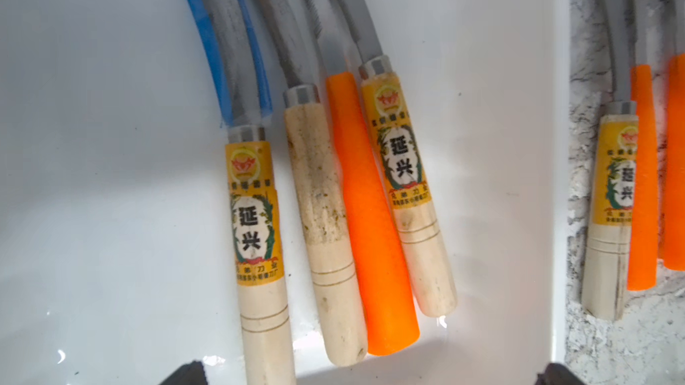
what's the forward distance to the tray near (35, 141) from the fingertips along the gripper's pointing direction
3.1 in

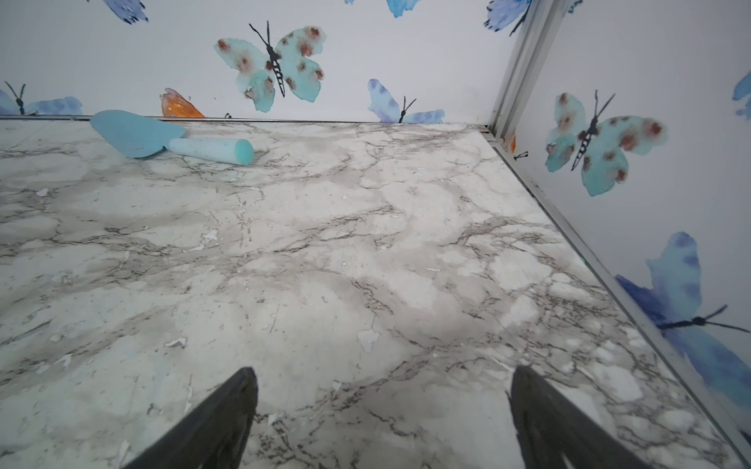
what's the forward distance to the pale blue trowel near (162, 138) from the fingertips along the gripper's pointing direction
10.3 in

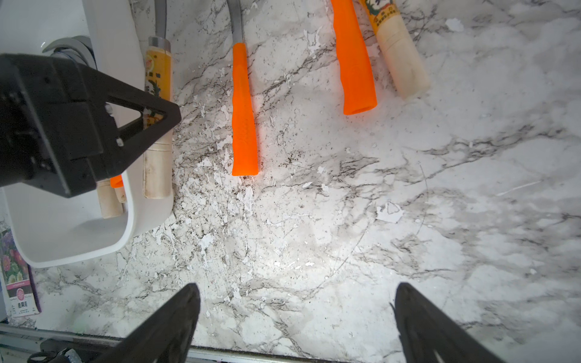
what's the forward distance to the orange sickle near (354, 56) from the fingertips along the gripper's pointing direction
6.3 in

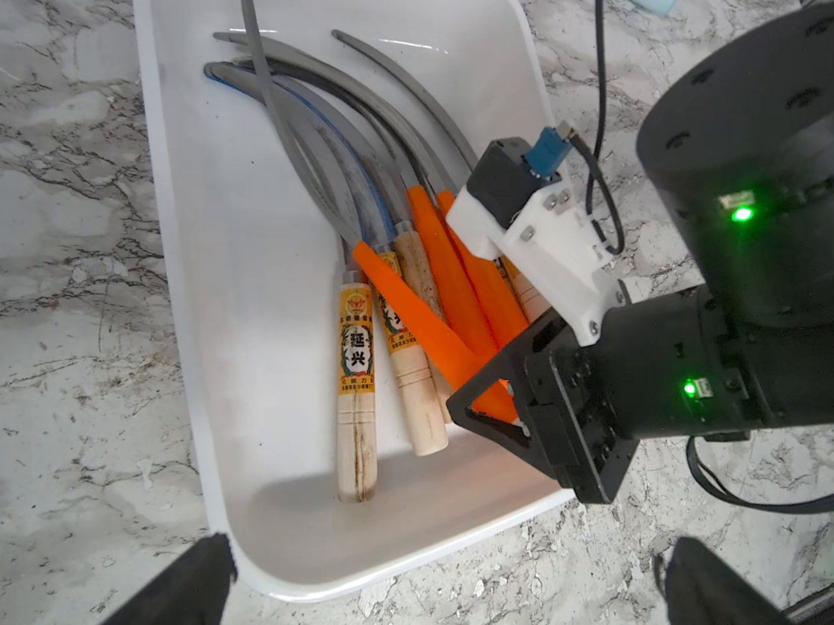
what's the forward distance to the white storage box near (160, 176) from the fingertips along the gripper's pointing direction
6.0 in

